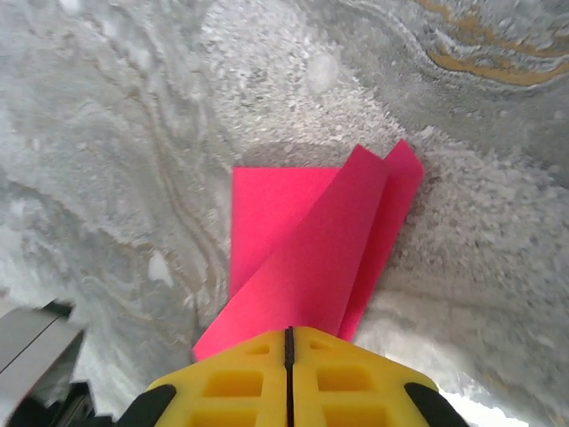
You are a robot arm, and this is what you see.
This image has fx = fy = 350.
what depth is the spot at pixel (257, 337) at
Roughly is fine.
8cm
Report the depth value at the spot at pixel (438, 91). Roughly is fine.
9cm
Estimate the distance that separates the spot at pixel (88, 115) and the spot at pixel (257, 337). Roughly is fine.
20cm
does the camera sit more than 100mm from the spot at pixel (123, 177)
Yes
